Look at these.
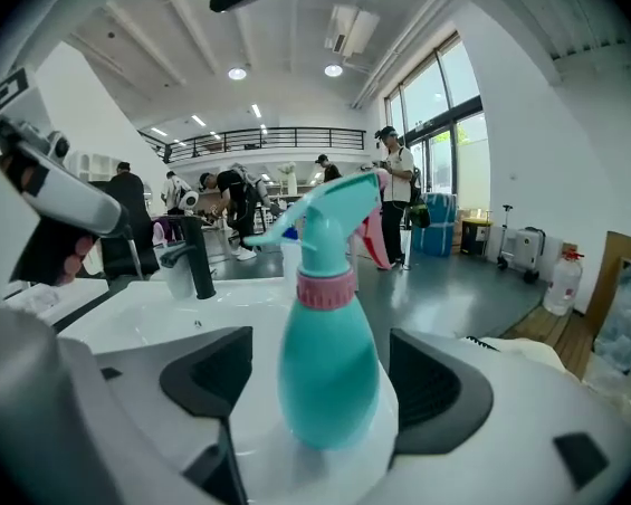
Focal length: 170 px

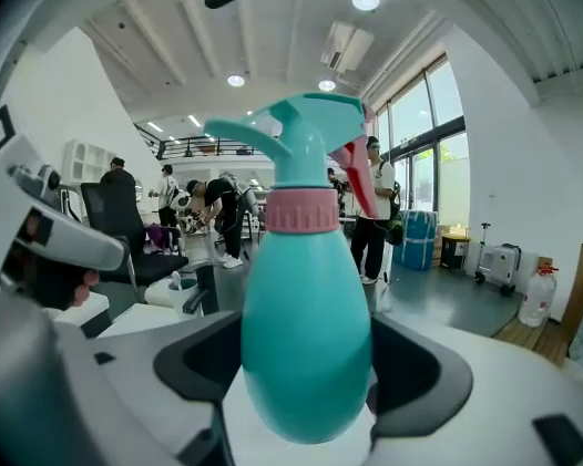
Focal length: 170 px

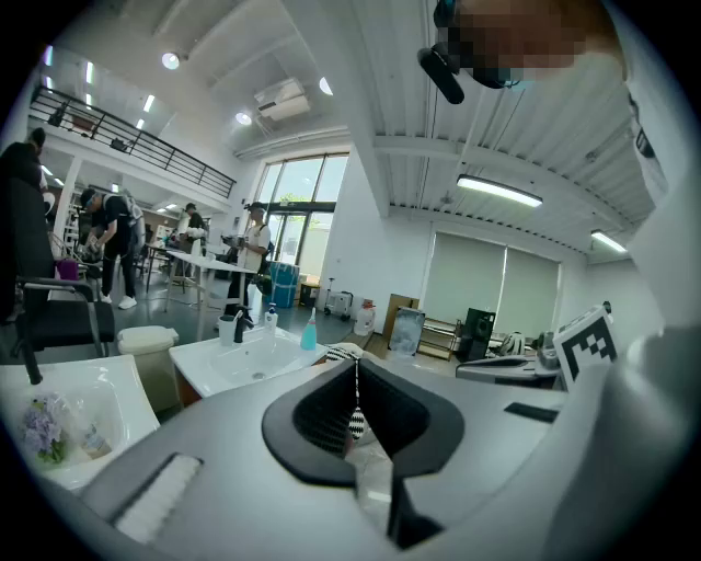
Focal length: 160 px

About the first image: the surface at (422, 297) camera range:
1.19 m
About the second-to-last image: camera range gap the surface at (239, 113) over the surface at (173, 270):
4.62 m
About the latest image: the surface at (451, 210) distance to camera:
2.90 m
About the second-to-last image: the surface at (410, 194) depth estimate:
3.27 m
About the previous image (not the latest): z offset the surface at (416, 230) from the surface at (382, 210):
0.46 m
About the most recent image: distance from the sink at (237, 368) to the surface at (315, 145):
5.63 m
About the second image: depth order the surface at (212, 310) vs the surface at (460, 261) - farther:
The surface at (460, 261)
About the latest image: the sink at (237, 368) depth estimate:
0.51 m
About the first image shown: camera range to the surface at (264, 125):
4.99 m
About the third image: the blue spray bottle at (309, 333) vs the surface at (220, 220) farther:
The surface at (220, 220)
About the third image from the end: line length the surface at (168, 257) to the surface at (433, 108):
4.80 m
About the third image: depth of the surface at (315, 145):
4.08 m
